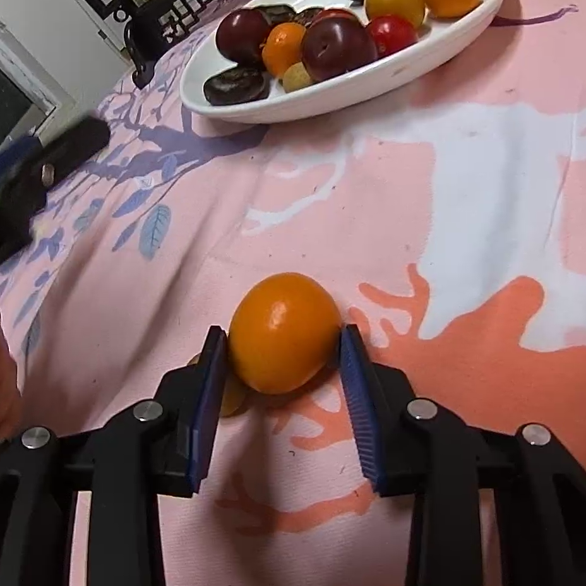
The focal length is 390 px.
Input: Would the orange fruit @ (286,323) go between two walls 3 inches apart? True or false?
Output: True.
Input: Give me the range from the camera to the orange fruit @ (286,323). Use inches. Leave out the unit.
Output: 4.5
